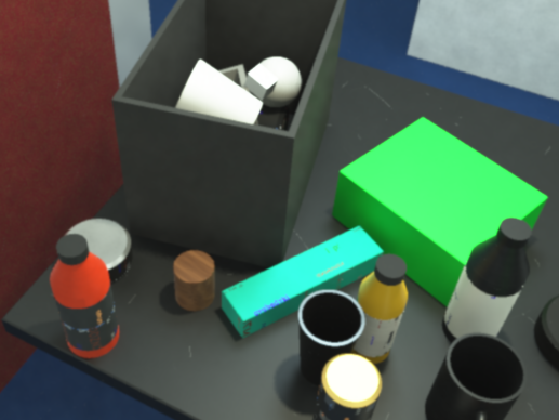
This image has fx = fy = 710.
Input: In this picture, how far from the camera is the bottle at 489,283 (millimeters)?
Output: 730
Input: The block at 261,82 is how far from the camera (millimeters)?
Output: 859
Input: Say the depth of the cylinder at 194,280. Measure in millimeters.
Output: 790
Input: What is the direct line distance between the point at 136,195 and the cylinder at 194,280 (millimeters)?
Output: 135
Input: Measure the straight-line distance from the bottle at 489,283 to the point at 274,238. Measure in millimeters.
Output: 247
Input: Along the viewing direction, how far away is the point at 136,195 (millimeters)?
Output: 844
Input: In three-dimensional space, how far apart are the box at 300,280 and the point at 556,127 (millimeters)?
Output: 523
